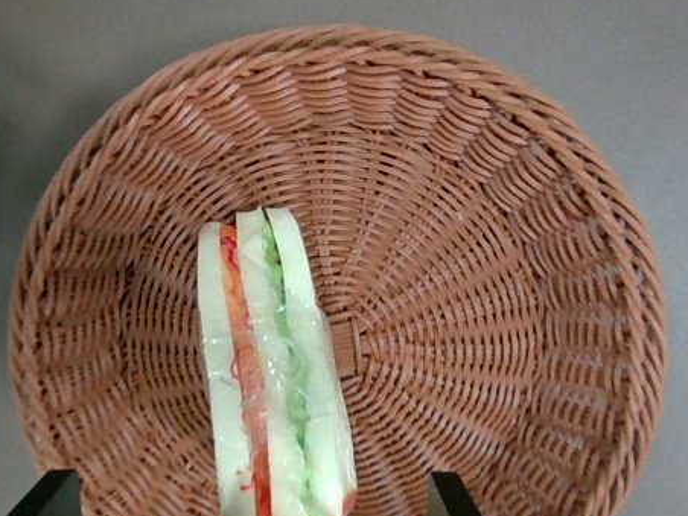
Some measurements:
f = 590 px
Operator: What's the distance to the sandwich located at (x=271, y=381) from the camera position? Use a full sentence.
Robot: The picture puts the sandwich located at (x=271, y=381) at a depth of 223 mm.
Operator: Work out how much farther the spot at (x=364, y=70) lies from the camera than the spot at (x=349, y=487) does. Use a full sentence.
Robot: Subtracting the depth of the spot at (x=349, y=487) from that of the spot at (x=364, y=70) gives 44 mm.
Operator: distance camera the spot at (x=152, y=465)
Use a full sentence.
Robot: Measured from the camera, the spot at (x=152, y=465) is 302 mm away.
